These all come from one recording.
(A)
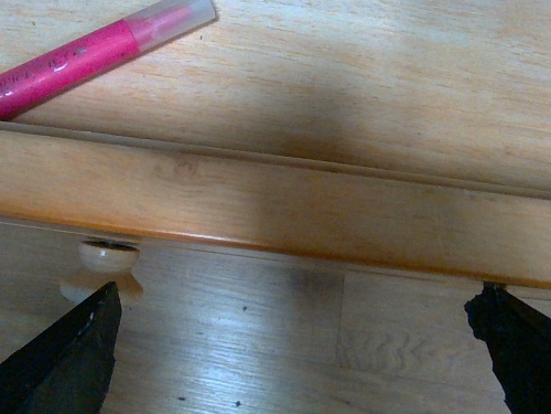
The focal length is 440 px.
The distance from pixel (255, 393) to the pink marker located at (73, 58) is 38.0 cm.
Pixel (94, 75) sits 16.2 cm from the camera.
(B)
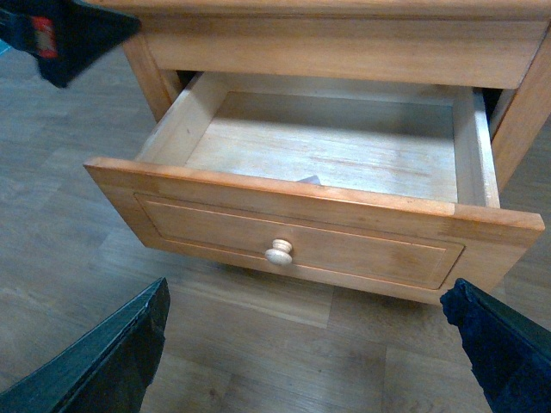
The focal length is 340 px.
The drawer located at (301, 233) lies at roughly 30.1 cm from the camera.
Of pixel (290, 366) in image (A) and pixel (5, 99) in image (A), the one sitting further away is pixel (290, 366) in image (A).
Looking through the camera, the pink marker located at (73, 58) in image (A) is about 15.2 cm away.
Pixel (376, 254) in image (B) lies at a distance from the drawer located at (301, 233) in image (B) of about 6.7 cm.
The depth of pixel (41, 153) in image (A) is 8.0 cm.
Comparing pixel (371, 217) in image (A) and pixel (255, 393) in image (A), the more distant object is pixel (255, 393) in image (A).
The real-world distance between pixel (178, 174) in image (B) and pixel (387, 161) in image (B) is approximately 25.8 cm.
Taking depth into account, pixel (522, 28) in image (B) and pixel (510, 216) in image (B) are 16.2 cm apart.
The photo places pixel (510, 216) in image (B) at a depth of 22.7 cm.
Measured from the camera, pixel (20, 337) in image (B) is 66.0 cm away.
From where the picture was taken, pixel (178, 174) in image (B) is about 28.8 cm away.
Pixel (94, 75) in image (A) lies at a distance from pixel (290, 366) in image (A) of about 36.4 cm.
